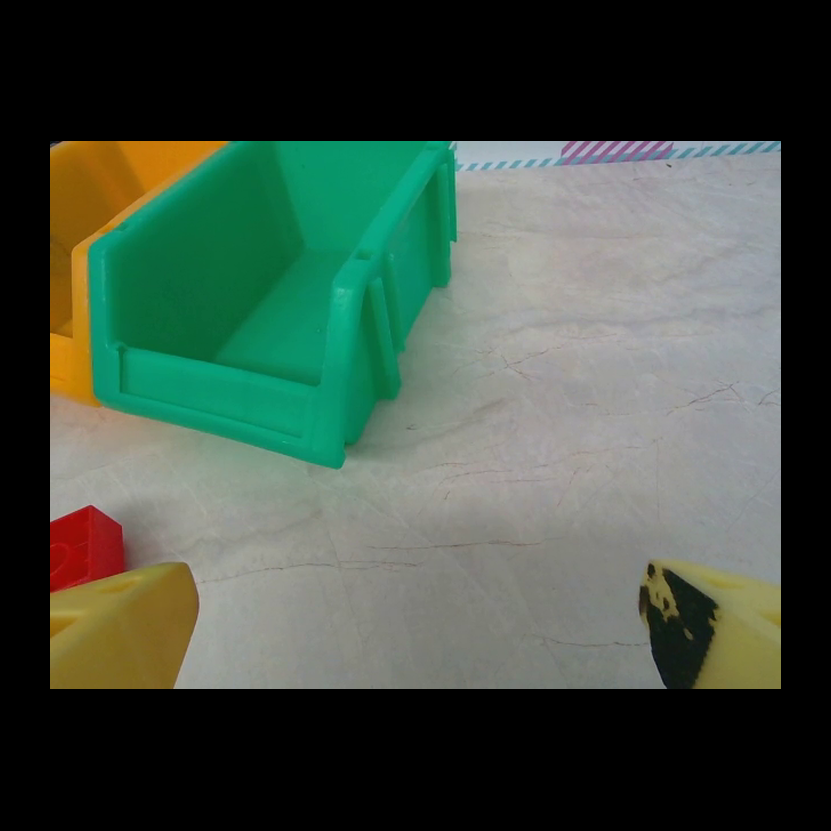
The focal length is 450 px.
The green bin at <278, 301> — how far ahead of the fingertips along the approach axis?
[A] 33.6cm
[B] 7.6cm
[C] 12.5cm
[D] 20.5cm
[D]
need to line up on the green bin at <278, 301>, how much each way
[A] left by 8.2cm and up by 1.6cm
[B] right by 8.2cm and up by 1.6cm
[A]
